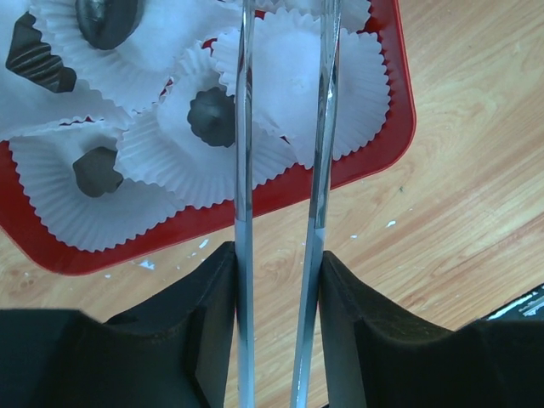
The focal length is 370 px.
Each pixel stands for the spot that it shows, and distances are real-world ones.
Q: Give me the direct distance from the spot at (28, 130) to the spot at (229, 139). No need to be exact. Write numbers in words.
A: nine centimetres
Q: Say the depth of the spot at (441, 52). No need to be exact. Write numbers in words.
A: nineteen centimetres
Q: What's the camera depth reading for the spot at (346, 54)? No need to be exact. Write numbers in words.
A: seventeen centimetres
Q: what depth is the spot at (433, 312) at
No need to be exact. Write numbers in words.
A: twenty-nine centimetres
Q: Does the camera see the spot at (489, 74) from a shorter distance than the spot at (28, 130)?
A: no
